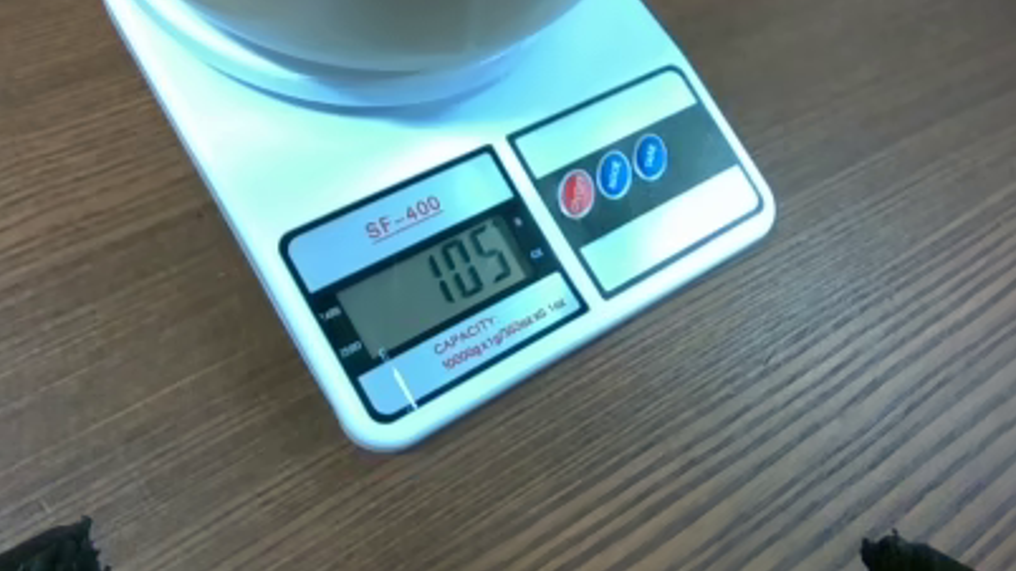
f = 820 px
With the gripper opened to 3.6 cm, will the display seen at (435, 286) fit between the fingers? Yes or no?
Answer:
Yes
